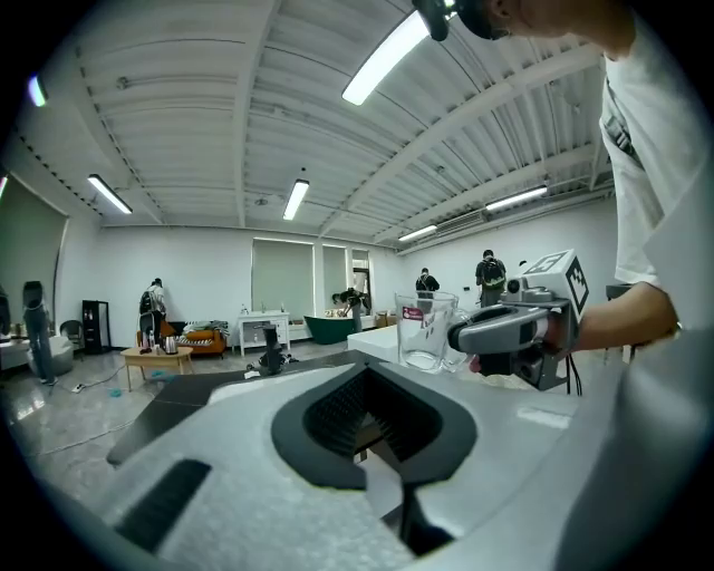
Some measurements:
In this picture, how far from the camera is point [297, 326]? Use a full sentence.
Answer:
The z-distance from the camera to point [297, 326] is 3.85 metres.
is point [252, 233] more distant from the lens than point [315, 261]
Answer:
no
Can you estimate how far point [275, 220] is from point [315, 261]? Use a full sentence.
Answer:
The real-world distance between point [315, 261] and point [275, 220] is approximately 1.46 metres.
Is distance camera to point [449, 202] smaller than 2 metres?
Answer:
no
For this photo, is point [300, 251] or point [377, 147] closer to the camera? Use a full sentence.
Answer:
Of point [300, 251] and point [377, 147], the lower depth value goes to point [377, 147].
What distance is point [275, 220] from the camera at? Use a full sentence.
Answer:
The photo places point [275, 220] at a depth of 3.55 metres.
Using depth, how far is point [252, 233] from point [300, 251]? Use a full sentence.
Answer:
Measured point to point, point [252, 233] and point [300, 251] are 1.29 metres apart.
How distant is point [449, 202] from point [297, 326]? Use a full sentence.
Answer:
The straight-line distance between point [297, 326] and point [449, 202] is 4.39 metres.
